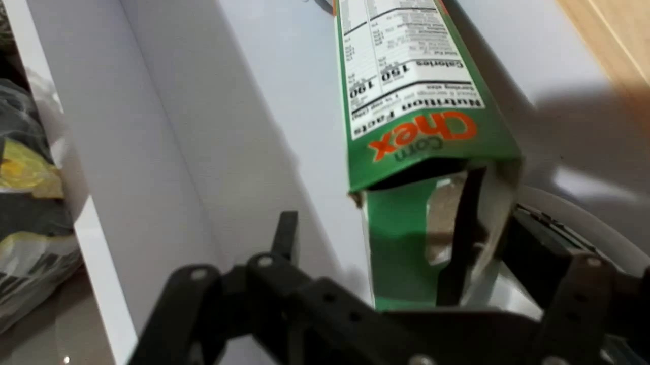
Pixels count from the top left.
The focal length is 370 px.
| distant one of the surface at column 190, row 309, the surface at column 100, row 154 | the surface at column 100, row 154 |
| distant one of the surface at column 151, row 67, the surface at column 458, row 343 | the surface at column 151, row 67 |
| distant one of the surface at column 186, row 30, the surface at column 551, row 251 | the surface at column 186, row 30 |
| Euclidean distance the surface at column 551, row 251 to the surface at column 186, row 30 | 525 mm |
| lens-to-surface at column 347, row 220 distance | 451 mm |
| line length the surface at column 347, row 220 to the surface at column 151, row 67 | 335 mm |
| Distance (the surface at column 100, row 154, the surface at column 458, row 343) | 274 mm |
